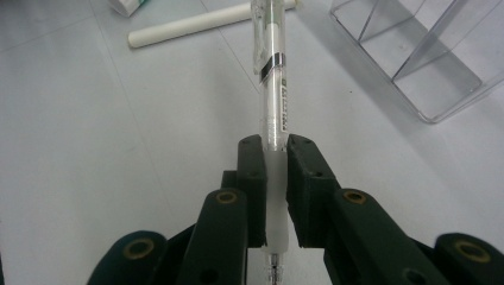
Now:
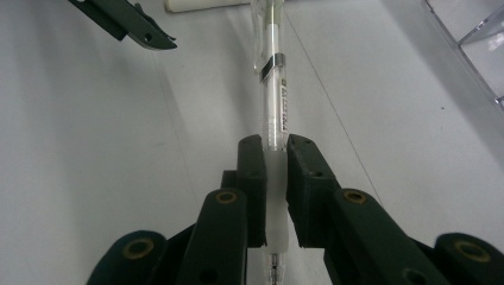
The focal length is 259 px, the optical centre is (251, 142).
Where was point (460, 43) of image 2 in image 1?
[359, 40]
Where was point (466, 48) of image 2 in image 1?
[365, 44]
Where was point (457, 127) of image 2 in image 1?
[362, 105]
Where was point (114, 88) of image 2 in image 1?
[94, 112]
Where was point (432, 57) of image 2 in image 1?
[340, 54]
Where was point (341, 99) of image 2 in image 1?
hidden
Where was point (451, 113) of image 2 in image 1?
[357, 95]
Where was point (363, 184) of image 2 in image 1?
hidden
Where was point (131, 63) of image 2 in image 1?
[106, 91]
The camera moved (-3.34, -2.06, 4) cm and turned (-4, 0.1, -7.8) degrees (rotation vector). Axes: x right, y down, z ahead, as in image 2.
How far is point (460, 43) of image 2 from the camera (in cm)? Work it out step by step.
Match in image 1: (359, 40)
Lens distortion: small
Without the rotation = (359, 40) rotated by (4, -0.1, 7.8) degrees = (376, 35)
Parallax in x = 376 - 460 = -84 px
Pixels from centre = 376 - 251 = 125 px
Depth = (focal length * move right - pixels from centre * move ahead) / parallax = (259 * (-3.34) - 125 * 4) / (-84) = (-865.06 - 500) / (-84) = -1365.06 / (-84) = 16.3 cm
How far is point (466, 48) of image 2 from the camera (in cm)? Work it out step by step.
Match in image 1: (365, 44)
Lens distortion: small
Without the rotation = (365, 44) rotated by (4, -0.1, 7.8) degrees = (381, 40)
Parallax in x = 381 - 466 = -85 px
Pixels from centre = 381 - 251 = 130 px
Depth = (focal length * move right - pixels from centre * move ahead) / parallax = (259 * (-3.34) - 130 * 4) / (-85) = (-865.06 - 520) / (-85) = -1385.06 / (-85) = 16.3 cm
